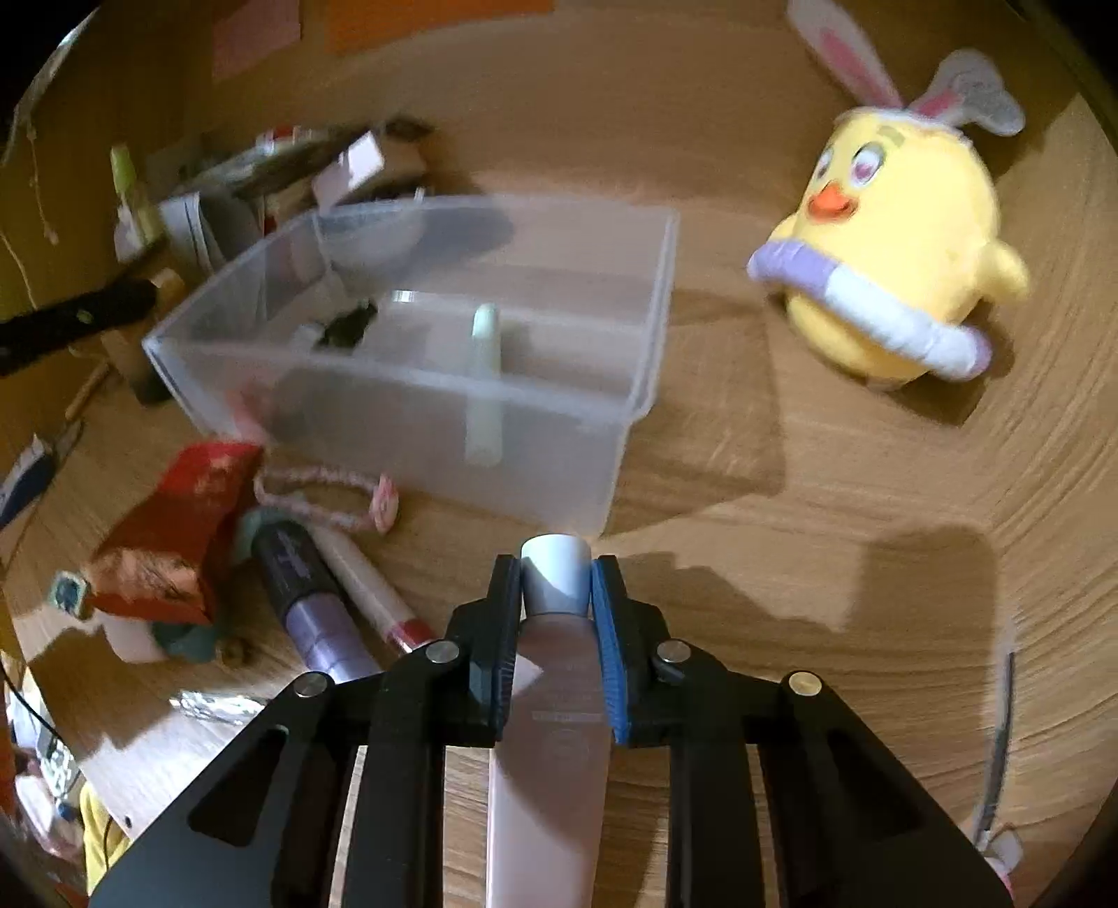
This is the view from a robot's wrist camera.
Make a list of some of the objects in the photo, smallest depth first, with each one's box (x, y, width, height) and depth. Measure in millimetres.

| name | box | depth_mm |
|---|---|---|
| pink lip gloss tube | [486, 535, 125, 373] | 75 |
| purple tube | [284, 593, 98, 90] | 115 |
| pink lip gloss tube | [307, 523, 130, 131] | 136 |
| pink hair tie | [254, 466, 144, 69] | 184 |
| clear plastic box | [144, 196, 534, 339] | 219 |

